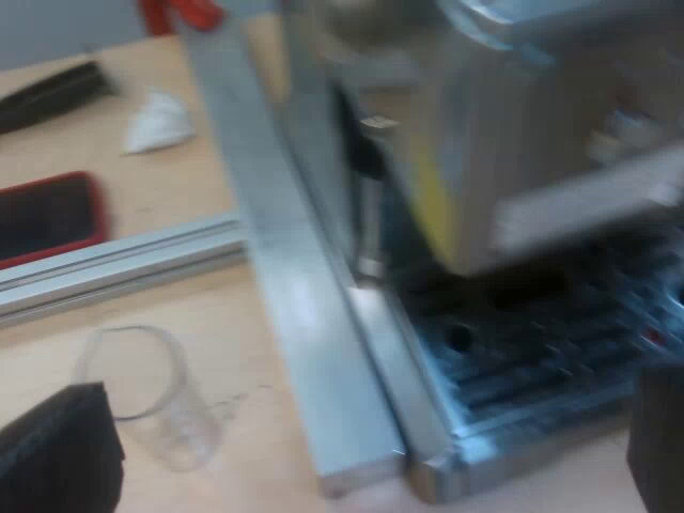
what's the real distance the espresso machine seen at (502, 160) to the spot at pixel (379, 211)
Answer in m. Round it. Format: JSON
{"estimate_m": 0.17}
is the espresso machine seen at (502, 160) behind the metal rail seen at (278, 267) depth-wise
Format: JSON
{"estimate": false}
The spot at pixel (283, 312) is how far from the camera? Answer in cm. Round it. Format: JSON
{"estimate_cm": 41}
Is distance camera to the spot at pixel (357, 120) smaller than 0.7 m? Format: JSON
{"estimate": true}
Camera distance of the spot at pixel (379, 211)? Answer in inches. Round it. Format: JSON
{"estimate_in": 14}
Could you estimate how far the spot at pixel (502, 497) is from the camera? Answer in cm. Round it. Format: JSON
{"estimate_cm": 40}
